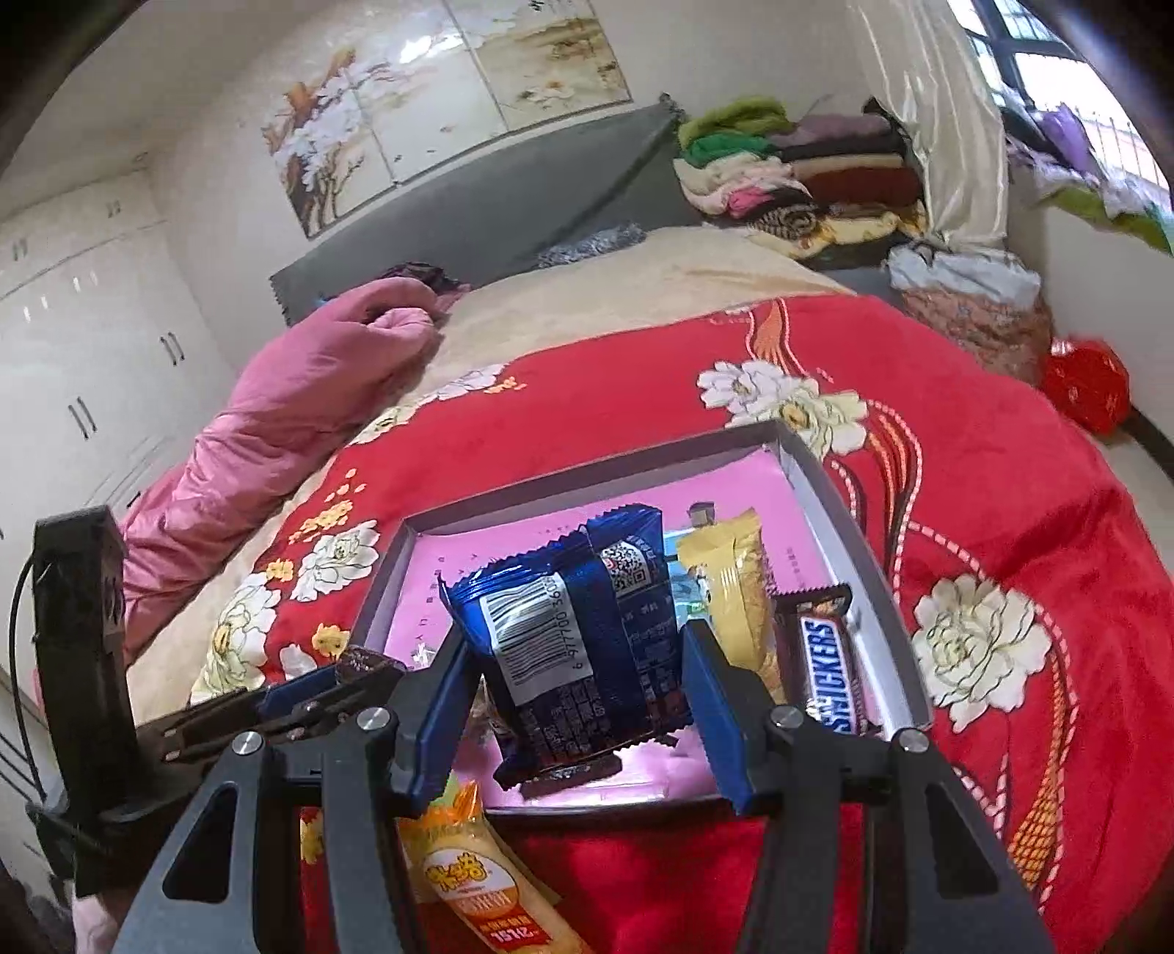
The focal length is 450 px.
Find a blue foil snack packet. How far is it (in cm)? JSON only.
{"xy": [572, 634], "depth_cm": 10.5}
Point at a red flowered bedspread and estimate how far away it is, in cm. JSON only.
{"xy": [919, 475], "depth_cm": 22.2}
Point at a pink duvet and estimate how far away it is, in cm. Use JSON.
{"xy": [323, 379], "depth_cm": 67.1}
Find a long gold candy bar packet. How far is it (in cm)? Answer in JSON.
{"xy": [454, 846], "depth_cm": 12.0}
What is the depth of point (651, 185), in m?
1.521
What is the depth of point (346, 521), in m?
0.428
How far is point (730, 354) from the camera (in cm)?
45.0
